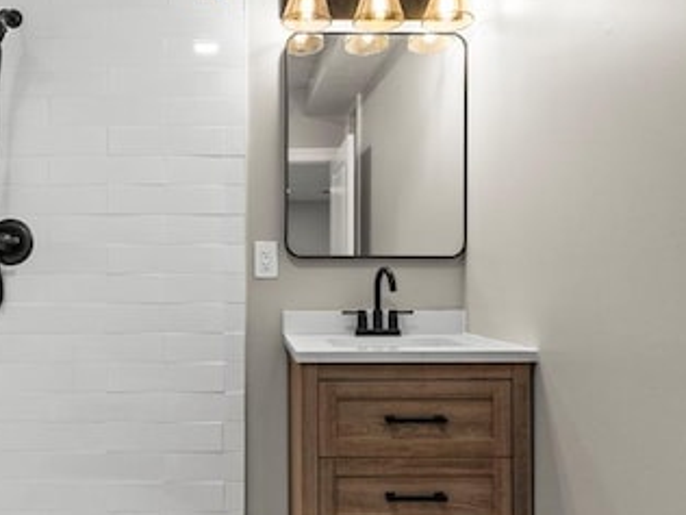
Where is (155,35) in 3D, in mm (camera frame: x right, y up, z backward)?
(-642, 746, -2138)

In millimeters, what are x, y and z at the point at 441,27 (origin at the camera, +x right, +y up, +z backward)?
(313, 773, -2289)

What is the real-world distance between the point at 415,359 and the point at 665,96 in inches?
32.1

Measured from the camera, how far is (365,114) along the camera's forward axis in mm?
2261

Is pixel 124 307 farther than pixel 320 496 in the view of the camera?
Yes

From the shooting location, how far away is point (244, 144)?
2190 mm

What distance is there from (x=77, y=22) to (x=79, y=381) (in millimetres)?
1205

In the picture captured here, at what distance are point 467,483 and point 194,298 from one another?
1.02 metres

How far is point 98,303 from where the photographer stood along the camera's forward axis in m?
2.09

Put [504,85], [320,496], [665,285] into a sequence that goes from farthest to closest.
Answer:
[504,85] > [320,496] > [665,285]

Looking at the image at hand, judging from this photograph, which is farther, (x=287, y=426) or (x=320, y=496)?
(x=287, y=426)

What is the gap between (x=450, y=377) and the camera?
1.75 meters

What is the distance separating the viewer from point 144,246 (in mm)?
2119

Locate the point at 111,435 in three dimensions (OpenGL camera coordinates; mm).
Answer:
(-785, -601, -2080)

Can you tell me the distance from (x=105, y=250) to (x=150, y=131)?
0.43 metres

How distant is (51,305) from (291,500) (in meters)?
1.02

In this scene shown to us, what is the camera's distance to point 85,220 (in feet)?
6.83

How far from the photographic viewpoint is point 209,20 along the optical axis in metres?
2.17

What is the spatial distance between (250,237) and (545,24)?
3.55 feet

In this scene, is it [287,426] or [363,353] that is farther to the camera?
[287,426]

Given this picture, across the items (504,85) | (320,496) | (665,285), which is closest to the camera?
(665,285)

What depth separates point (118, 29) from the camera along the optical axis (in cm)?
212

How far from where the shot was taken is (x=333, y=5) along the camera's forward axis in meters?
2.28
